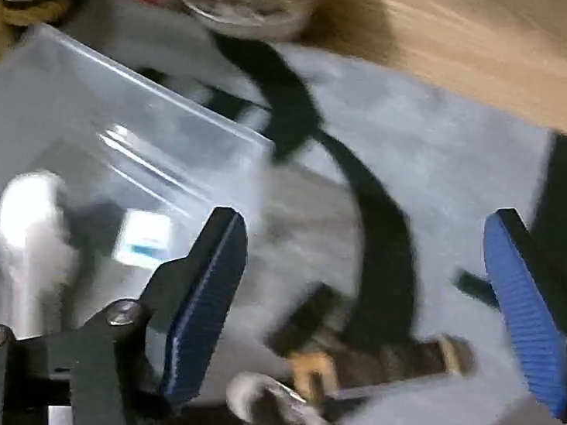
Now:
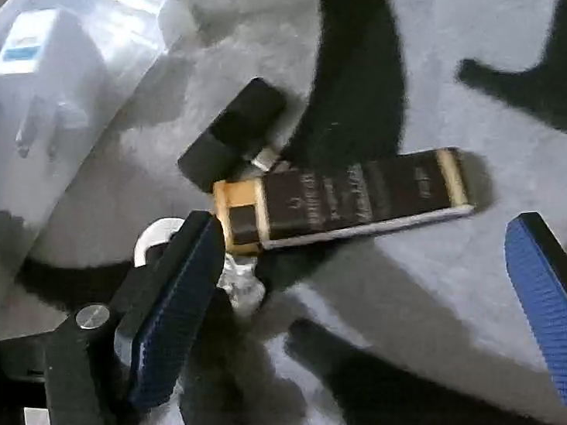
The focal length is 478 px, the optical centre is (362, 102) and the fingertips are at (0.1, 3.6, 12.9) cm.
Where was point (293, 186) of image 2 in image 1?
[346, 359]
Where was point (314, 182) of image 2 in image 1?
[360, 356]
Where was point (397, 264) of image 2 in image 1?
[415, 408]
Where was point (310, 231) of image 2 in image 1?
[358, 388]
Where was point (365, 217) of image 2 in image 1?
[393, 377]
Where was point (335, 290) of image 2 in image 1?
out of view
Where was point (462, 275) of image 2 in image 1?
[457, 416]
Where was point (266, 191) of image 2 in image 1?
[327, 362]
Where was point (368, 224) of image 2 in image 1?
[396, 383]
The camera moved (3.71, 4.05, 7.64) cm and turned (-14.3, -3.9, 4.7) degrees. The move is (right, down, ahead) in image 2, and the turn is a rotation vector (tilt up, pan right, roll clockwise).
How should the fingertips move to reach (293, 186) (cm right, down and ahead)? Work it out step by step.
Match in image 1: (346, 359)
Lens distortion: noticeable, but triangulation still works here
Corrected for the turn = (346, 359) rotated by (14.3, 3.9, -4.7) degrees = (393, 220)
Disparity in x = 393 − 293 = 100 px
Pixels from centre = 393 − 362 = 31 px
Depth = (focal length × move right − pixels from centre × move ahead) ÷ disparity = (478 × 3.71 − 31 × 7.64) ÷ 100 = (1773.38 − 236.84) ÷ 100 = 1536.54 ÷ 100 = 15.4 cm
Right of the camera = (x − centre x) × depth ÷ focal length = (293 − 362) × 15.4 ÷ 478 = -2.2 cm
Down from the camera = (y − centre y) × depth ÷ focal length = (186 − 102) × 15.4 ÷ 478 = 2.7 cm
From the fingertips = (right, down, depth) − fingertips = (-2.2, 2.7, 15.4) − (0.1, 3.6, 12.9) = (-2.3, -0.9, 2.5) cm
Between the fingers? no
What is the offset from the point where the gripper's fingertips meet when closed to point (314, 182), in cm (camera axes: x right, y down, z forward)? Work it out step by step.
Match in image 1: (360, 356)
Lens distortion: noticeable, but triangulation still works here
Corrected for the turn = (360, 356) rotated by (14.3, 3.9, -4.7) degrees = (406, 217)
Disparity in x = 406 − 314 = 92 px
Pixels from centre = 406 − 362 = 44 px
Depth = (focal length × move right − pixels from centre × move ahead) ÷ disparity = (478 × 3.71 − 44 × 7.64) ÷ 92 = (1773.38 − 336.16) ÷ 92 = 1437.22 ÷ 92 = 15.6 cm
Right of the camera = (x − centre x) × depth ÷ focal length = (314 − 362) × 15.6 ÷ 478 = -1.6 cm
Down from the camera = (y − centre y) × depth ÷ focal length = (182 − 102) × 15.6 ÷ 478 = 2.6 cm
From the fingertips = (right, down, depth) − fingertips = (-1.6, 2.6, 15.6) − (0.1, 3.6, 12.9) = (-1.7, -1.0, 2.7) cm
Between the fingers? no
